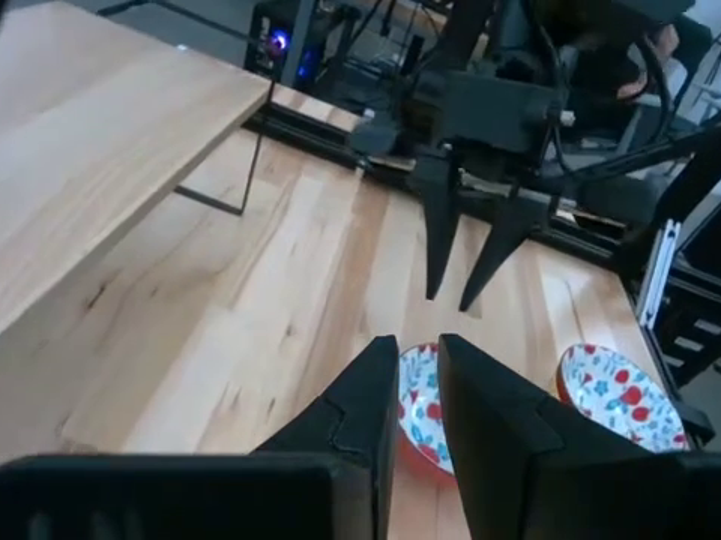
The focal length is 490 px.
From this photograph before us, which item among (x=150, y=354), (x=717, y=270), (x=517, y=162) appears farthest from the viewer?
(x=717, y=270)

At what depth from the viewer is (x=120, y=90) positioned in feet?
1.152

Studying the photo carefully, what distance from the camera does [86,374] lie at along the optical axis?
343 mm

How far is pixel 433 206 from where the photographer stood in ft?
0.985

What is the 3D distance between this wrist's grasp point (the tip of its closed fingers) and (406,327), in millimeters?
376

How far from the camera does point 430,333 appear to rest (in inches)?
19.18

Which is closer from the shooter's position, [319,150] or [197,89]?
[197,89]

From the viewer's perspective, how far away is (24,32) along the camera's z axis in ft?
1.215

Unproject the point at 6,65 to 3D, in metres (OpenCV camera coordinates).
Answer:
(-0.234, -0.136, 0.328)

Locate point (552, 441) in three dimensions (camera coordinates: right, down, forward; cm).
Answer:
(2.4, 2.2, 6.0)

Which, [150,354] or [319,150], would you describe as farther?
[319,150]

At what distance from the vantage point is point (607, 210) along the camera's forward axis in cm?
25.8

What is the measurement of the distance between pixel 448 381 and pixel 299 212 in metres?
0.496

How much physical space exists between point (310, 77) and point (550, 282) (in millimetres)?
2046

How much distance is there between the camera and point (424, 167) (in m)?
0.297

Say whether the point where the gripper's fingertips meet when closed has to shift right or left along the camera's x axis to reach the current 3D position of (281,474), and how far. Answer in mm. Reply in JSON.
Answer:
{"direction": "left", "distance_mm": 20}

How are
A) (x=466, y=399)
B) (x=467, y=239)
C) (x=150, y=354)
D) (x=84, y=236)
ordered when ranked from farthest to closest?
1. (x=467, y=239)
2. (x=150, y=354)
3. (x=84, y=236)
4. (x=466, y=399)

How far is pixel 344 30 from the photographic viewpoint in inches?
110.93

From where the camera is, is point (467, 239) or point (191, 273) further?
point (467, 239)

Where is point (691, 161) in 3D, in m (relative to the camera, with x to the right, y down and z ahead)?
(0.421, -0.139, 0.600)

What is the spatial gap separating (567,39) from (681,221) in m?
0.511

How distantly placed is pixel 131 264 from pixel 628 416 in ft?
1.568

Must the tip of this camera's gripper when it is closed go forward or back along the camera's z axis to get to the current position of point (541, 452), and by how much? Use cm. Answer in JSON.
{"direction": "back", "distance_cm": 5.1}

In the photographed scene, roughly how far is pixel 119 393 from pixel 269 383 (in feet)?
0.346

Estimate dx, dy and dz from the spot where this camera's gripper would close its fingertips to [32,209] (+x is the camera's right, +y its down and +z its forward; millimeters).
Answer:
(-174, -50, 132)

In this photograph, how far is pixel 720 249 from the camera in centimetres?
260.7

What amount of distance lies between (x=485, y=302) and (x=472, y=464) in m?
0.492
